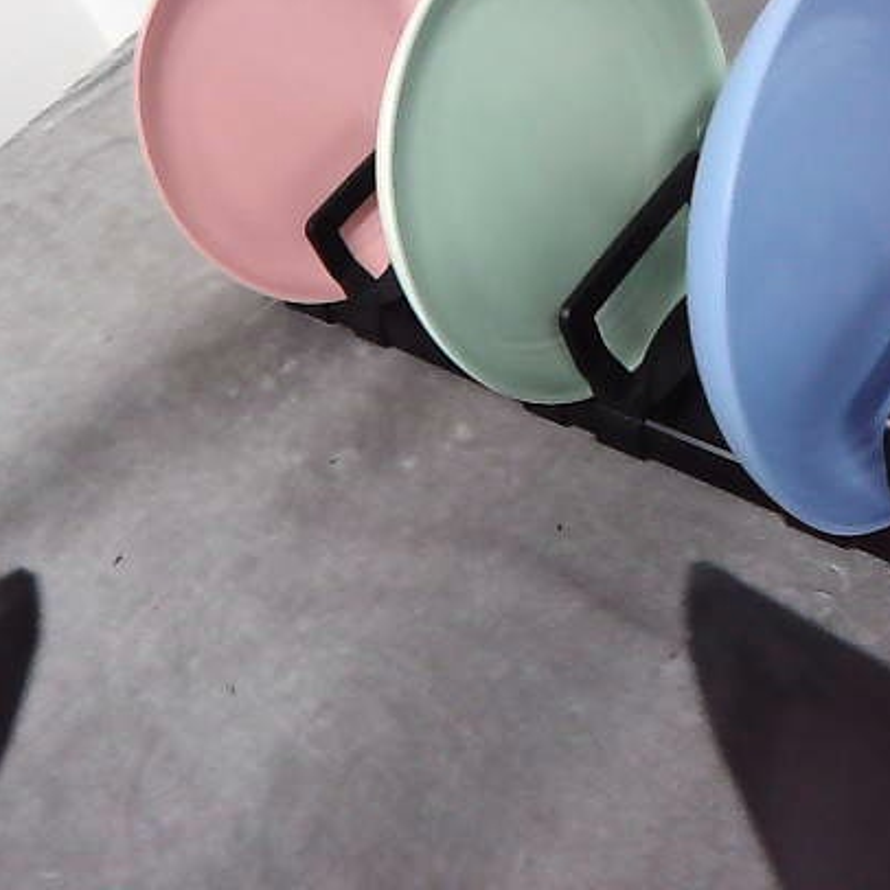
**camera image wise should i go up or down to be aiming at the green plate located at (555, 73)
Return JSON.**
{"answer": "up"}

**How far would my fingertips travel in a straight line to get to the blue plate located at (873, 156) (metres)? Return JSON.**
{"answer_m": 0.292}

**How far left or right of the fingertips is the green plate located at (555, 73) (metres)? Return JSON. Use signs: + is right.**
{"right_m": 0.081}

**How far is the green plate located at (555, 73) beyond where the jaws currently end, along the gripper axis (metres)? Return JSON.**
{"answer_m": 0.327}

